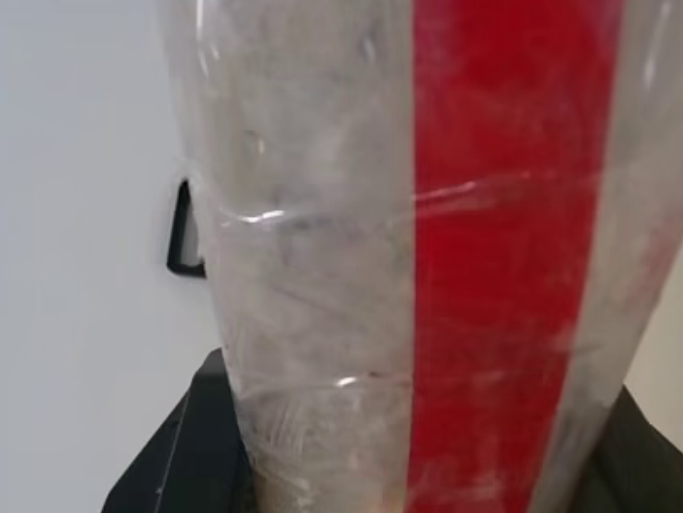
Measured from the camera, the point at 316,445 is 62 mm away.
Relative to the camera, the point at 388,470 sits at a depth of 61 mm.
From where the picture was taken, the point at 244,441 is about 66 mm away.
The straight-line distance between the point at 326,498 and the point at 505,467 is 18 mm.
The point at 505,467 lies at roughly 61 mm from the camera.
